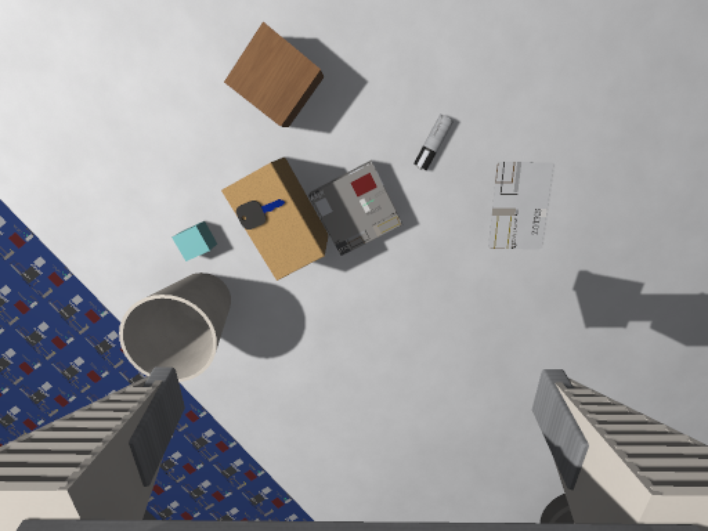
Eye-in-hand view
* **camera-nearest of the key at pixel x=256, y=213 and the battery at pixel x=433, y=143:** The key
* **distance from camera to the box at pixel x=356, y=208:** 41.1cm
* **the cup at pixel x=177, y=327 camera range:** 44.3cm
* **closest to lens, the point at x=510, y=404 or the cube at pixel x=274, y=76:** The cube at pixel x=274, y=76
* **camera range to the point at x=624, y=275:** 46.1cm
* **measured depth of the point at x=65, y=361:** 149.5cm
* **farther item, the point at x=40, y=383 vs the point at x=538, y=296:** The point at x=40, y=383
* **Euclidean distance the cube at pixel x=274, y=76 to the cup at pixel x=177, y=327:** 25.5cm
